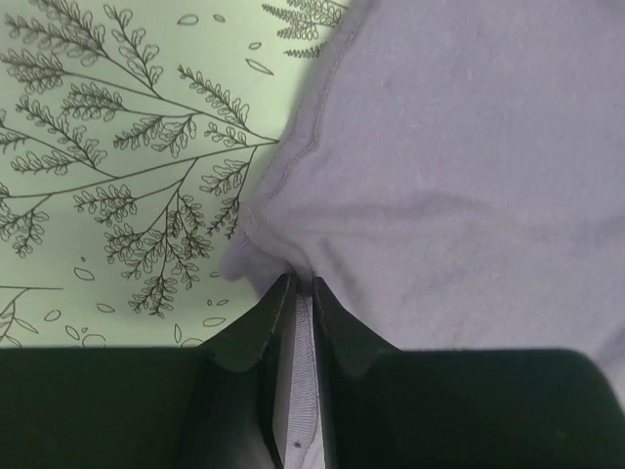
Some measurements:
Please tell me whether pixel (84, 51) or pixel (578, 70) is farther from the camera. pixel (578, 70)
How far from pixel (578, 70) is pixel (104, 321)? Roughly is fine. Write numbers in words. two hundred millimetres
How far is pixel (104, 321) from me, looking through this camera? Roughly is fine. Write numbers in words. one hundred forty-two millimetres
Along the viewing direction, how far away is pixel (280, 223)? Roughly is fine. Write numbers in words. one hundred forty millimetres
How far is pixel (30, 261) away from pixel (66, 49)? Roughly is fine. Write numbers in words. seventy millimetres
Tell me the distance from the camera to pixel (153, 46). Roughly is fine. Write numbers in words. one hundred twelve millimetres
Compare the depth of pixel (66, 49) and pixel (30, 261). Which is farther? pixel (30, 261)
